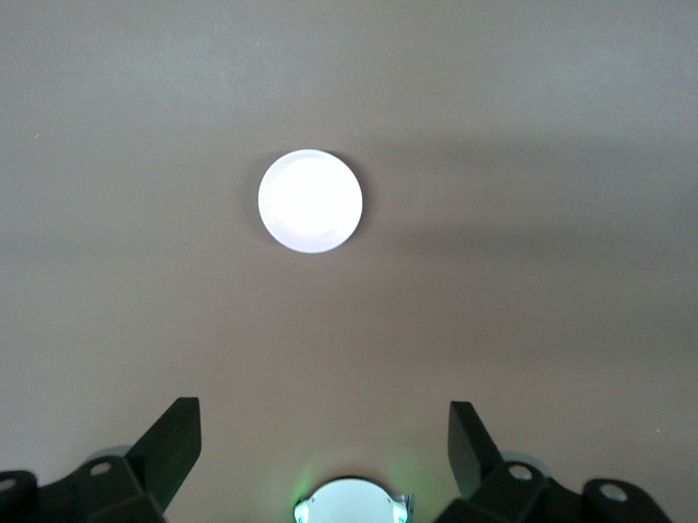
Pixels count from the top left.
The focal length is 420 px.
Give the depth of the surface at (x=252, y=494) relative to the camera.
A) 367 millimetres B) 702 millimetres C) 192 millimetres D) 100 millimetres
=> B) 702 millimetres
In this picture, how far from the camera is the surface at (x=654, y=301)?
A) 149 millimetres B) 294 millimetres C) 581 millimetres D) 1148 millimetres
=> C) 581 millimetres
Compute the norm of the vector from the surface at (x=128, y=135) to the surface at (x=654, y=301).
A) 372 millimetres B) 192 millimetres C) 722 millimetres
=> C) 722 millimetres
Give me the range from the camera to the surface at (x=128, y=135).
A) 289 millimetres B) 869 millimetres C) 502 millimetres
=> C) 502 millimetres
If I'm looking through this camera, how far away is the surface at (x=576, y=17)?
A) 265 millimetres B) 461 millimetres
=> B) 461 millimetres
Is the surface at (x=28, y=486) farther from the camera than the surface at (x=346, y=278), or is it the other way around?
A) the surface at (x=346, y=278) B) the surface at (x=28, y=486)
=> A) the surface at (x=346, y=278)
How far away does the surface at (x=131, y=209) sit from the point where this was shot?
A) 777 millimetres B) 533 millimetres
=> B) 533 millimetres
